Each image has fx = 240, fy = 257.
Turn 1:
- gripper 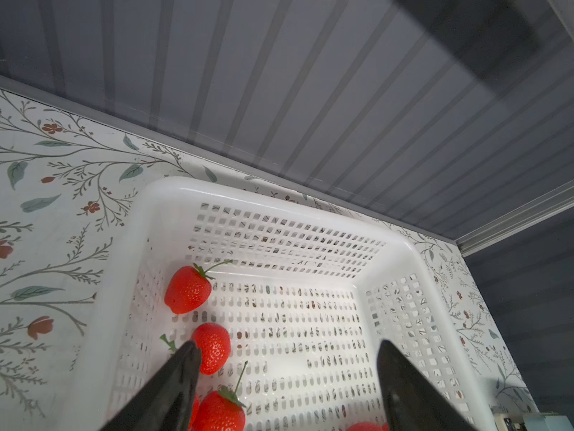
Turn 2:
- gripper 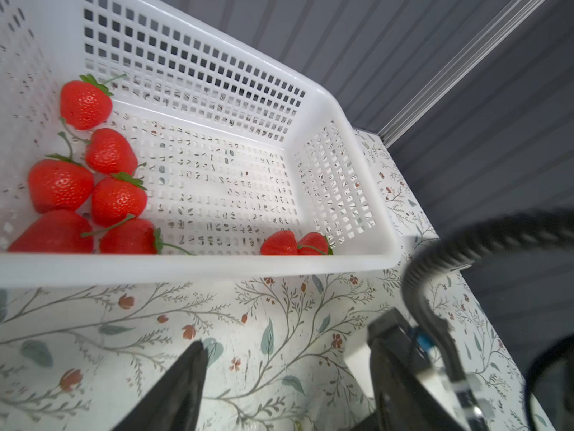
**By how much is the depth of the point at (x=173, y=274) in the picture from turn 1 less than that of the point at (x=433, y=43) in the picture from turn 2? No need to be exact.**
26 cm.

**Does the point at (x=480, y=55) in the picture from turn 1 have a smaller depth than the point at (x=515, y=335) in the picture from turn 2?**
Yes.

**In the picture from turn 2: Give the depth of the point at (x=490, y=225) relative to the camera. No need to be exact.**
6 cm.

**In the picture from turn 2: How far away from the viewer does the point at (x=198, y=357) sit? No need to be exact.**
9 cm.

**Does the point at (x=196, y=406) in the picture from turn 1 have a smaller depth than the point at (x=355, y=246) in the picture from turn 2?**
Yes.

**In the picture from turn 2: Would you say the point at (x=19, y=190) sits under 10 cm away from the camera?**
No.

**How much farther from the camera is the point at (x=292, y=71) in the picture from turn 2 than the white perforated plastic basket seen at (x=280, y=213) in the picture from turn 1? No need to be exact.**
7 cm.

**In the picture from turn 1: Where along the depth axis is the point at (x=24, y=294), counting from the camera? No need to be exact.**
20 cm.

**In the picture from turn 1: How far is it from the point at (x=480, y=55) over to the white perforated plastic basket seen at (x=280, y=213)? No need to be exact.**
34 cm.

